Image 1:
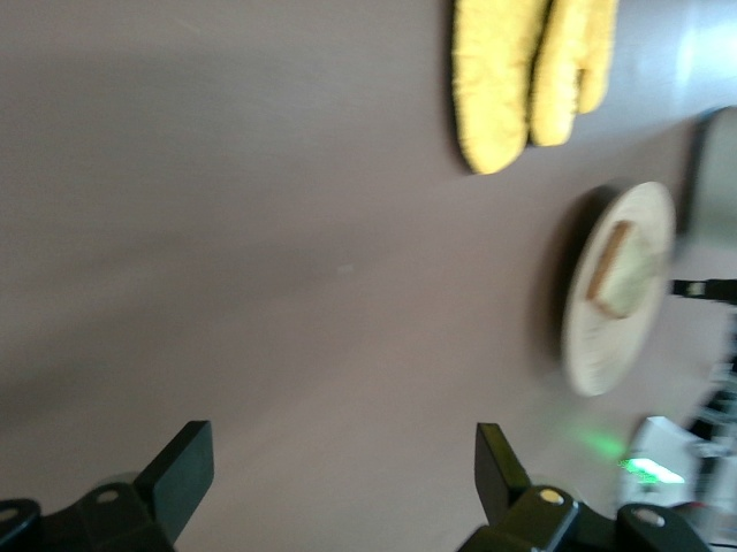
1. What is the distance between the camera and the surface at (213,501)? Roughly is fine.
Looks like 0.30 meters.
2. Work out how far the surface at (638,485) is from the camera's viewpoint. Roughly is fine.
Roughly 0.95 meters.
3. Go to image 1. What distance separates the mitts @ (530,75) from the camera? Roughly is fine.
That's 0.40 meters.
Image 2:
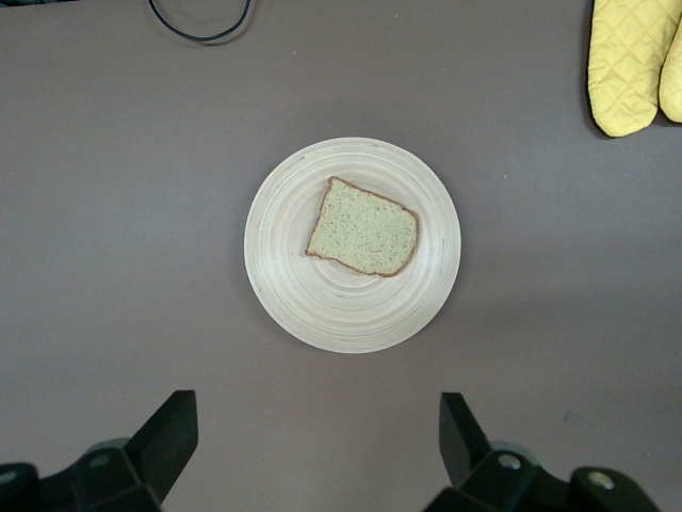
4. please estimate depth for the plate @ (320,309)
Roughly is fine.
0.60 meters.
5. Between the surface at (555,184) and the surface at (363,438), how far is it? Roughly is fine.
About 0.48 meters.
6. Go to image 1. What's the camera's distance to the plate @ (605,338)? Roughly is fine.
Estimated at 0.68 meters.
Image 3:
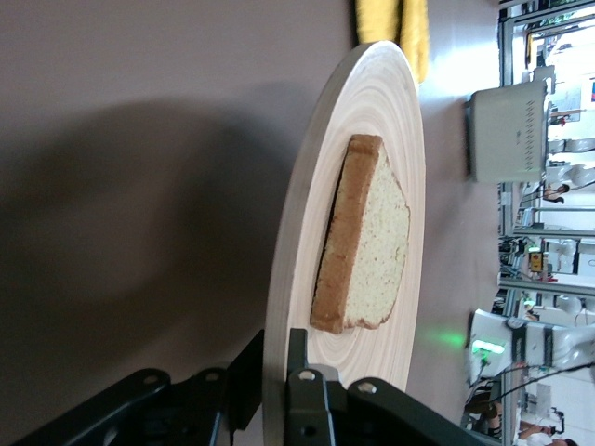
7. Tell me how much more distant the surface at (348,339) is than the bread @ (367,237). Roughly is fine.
Around 0.04 meters deeper.
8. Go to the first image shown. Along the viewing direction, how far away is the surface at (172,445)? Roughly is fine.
Looks like 0.13 meters.
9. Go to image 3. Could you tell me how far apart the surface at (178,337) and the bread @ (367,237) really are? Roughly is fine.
Just about 0.13 meters.
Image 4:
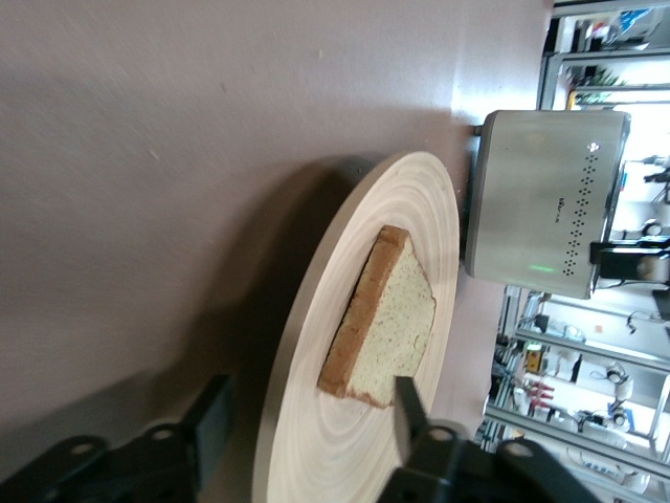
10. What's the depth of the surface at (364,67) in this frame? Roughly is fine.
About 0.26 meters.
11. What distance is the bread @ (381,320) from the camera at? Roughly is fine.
0.25 meters.
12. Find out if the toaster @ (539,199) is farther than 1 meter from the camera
no
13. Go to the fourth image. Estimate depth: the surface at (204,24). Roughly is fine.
About 0.15 meters.
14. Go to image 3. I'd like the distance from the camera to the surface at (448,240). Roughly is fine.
0.82 meters, roughly.
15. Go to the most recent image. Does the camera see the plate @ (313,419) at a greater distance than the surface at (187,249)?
yes
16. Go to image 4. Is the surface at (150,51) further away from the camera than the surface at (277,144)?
no
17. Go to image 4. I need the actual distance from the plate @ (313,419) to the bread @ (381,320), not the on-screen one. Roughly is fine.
Around 0.07 meters.
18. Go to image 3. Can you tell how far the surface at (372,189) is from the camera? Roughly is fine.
It's about 0.20 meters away.
